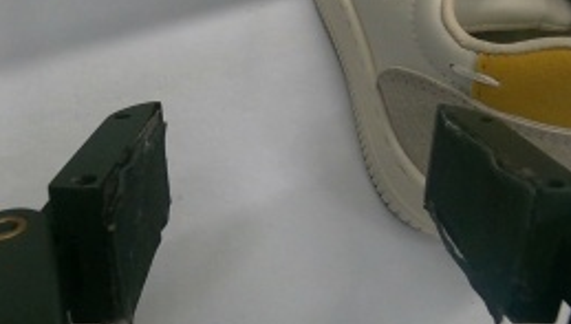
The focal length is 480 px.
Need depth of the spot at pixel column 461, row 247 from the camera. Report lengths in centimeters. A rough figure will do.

Around 9 cm.

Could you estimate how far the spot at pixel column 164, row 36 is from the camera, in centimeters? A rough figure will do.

The depth is 16 cm.

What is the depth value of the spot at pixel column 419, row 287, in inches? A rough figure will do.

It's roughly 6 in from the lens.

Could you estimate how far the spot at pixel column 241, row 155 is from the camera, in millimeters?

Depth: 150 mm.

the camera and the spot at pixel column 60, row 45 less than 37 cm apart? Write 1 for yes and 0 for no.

1

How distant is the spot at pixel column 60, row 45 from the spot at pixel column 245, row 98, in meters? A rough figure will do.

Around 0.06 m.

